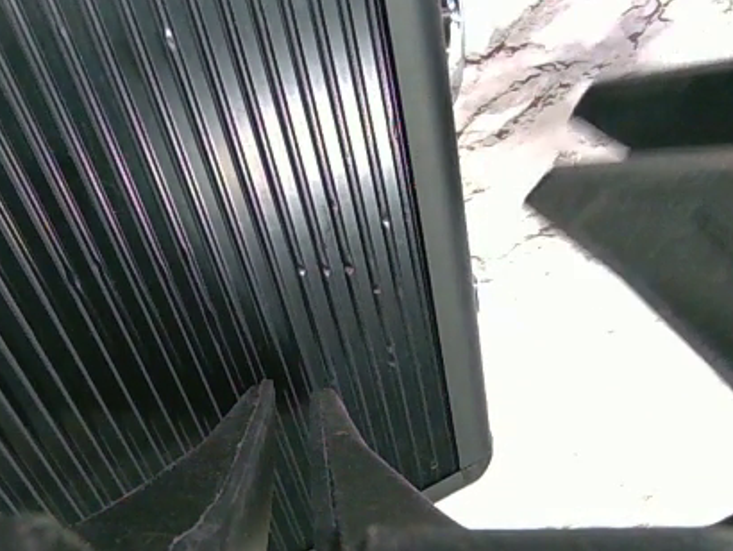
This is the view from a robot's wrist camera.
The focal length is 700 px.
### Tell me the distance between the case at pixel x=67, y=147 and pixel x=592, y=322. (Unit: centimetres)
23.2 cm

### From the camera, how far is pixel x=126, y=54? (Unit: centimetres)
11.2 cm

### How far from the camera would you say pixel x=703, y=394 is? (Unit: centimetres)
35.7 cm

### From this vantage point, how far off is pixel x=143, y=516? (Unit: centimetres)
7.7 cm

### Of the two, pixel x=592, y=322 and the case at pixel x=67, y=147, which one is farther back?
pixel x=592, y=322

